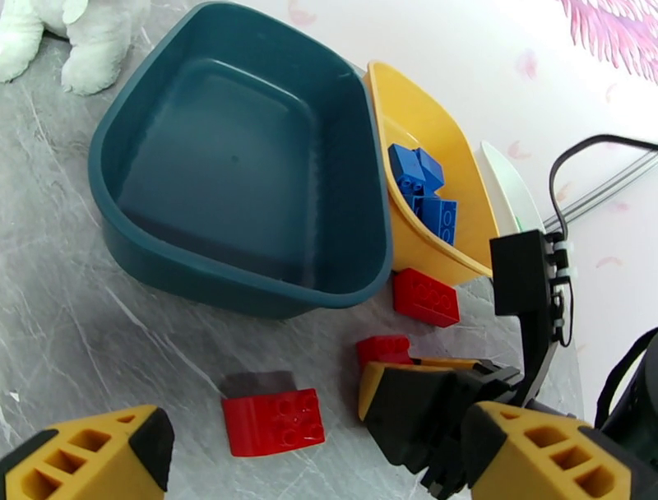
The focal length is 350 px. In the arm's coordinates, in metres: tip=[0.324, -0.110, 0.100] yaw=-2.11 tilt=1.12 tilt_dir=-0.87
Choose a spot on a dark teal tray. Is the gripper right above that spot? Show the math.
Dark teal tray: at (236, 170)
Spot straight below the gripper: (219, 428)
Error right in the image ~ -0.011 m (as if seen from straight overhead; perspective puts the point's pixel right of the landing spot)
Error up in the image ~ 0.167 m
Image right, in the arm's axes = (cos(yaw), sin(yaw)) = (cos(-2.11), sin(-2.11)) = (-0.513, -0.858)
Image up, in the arm's axes = (-sin(yaw), cos(yaw)) = (0.858, -0.513)
Move = error right * image right + error up * image up = -0.011 * (-0.513, -0.858) + 0.167 * (0.858, -0.513) = (0.149, -0.076) m
Goal = tip + move = (0.324, -0.110) + (0.149, -0.076) = (0.473, -0.186) m
Length of the move = sqrt(0.149**2 + (-0.076)**2) = 0.167 m
Lined up (within 0.02 m)? 0.167 >= 0.02, so no
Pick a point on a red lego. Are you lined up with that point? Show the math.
Red lego: at (271, 424)
Spot straight below the gripper: (219, 428)
Error right in the image ~ 0.021 m
Error up in the image ~ 0.004 m
Image right, in the arm's axes = (cos(yaw), sin(yaw)) = (cos(-2.11), sin(-2.11)) = (-0.513, -0.858)
Image up, in the arm's axes = (-sin(yaw), cos(yaw)) = (0.858, -0.513)
Move = error right * image right + error up * image up = 0.021 * (-0.513, -0.858) + 0.004 * (0.858, -0.513) = (-0.007, -0.020) m
Goal = tip + move = (0.324, -0.110) + (-0.007, -0.020) = (0.317, -0.130) m
Length of the move = sqrt((-0.007)**2 + (-0.020)**2) = 0.021 m
Lined up (within 0.02 m)? 0.021 >= 0.02, so no
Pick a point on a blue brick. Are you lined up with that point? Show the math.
Blue brick: at (433, 173)
Spot straight below the gripper: (219, 428)
Error right in the image ~ 0.180 m
Error up in the image ~ 0.247 m
Image right, in the arm's axes = (cos(yaw), sin(yaw)) = (cos(-2.11), sin(-2.11)) = (-0.513, -0.858)
Image up, in the arm's axes = (-sin(yaw), cos(yaw)) = (0.858, -0.513)
Move = error right * image right + error up * image up = 0.180 * (-0.513, -0.858) + 0.247 * (0.858, -0.513) = (0.120, -0.281) m
Goal = tip + move = (0.324, -0.110) + (0.120, -0.281) = (0.444, -0.391) m
Length of the move = sqrt(0.120**2 + (-0.281)**2) = 0.306 m
Lined up (within 0.02 m)? 0.306 >= 0.02, so no
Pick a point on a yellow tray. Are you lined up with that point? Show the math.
Yellow tray: at (412, 120)
Spot straight below the gripper: (219, 428)
Error right in the image ~ 0.177 m
Error up in the image ~ 0.343 m
Image right, in the arm's axes = (cos(yaw), sin(yaw)) = (cos(-2.11), sin(-2.11)) = (-0.513, -0.858)
Image up, in the arm's axes = (-sin(yaw), cos(yaw)) = (0.858, -0.513)
Move = error right * image right + error up * image up = 0.177 * (-0.513, -0.858) + 0.343 * (0.858, -0.513) = (0.203, -0.328) m
Goal = tip + move = (0.324, -0.110) + (0.203, -0.328) = (0.527, -0.438) m
Length of the move = sqrt(0.203**2 + (-0.328)**2) = 0.386 m
Lined up (within 0.02 m)? 0.386 >= 0.02, so no
